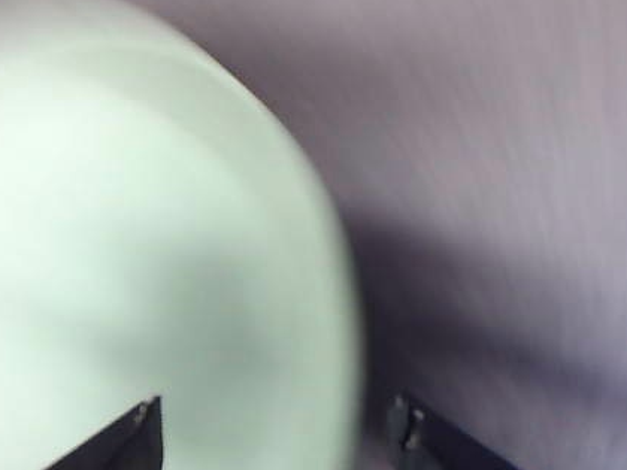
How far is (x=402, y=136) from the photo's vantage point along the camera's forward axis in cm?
20.9

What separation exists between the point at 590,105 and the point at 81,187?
169mm

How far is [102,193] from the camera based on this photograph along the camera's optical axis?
24.2 centimetres

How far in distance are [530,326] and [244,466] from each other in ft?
0.32

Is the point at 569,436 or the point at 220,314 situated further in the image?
the point at 220,314

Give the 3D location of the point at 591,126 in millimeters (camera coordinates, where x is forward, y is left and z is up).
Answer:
(192, -75, 29)

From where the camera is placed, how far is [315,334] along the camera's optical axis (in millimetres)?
210

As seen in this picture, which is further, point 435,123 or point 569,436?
point 435,123

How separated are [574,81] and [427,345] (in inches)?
3.29

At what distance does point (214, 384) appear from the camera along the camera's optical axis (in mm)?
219

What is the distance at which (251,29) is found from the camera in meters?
0.23

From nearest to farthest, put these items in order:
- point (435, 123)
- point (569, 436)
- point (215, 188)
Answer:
point (569, 436)
point (435, 123)
point (215, 188)

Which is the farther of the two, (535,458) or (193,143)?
(193,143)

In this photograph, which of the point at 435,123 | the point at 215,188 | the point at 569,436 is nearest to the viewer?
the point at 569,436

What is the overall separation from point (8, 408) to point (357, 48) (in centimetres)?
18.0

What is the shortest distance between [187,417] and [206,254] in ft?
0.18

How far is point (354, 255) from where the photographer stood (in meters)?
0.21

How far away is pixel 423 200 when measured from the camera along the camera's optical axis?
0.673 ft

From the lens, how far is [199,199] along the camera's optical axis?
0.23 m

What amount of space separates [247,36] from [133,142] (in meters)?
0.05

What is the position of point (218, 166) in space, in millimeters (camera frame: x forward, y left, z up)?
(227, 32, 23)

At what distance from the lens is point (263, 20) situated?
22.7 cm

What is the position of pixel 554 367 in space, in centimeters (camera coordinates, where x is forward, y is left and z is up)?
(18.8, -6.6, -3.7)
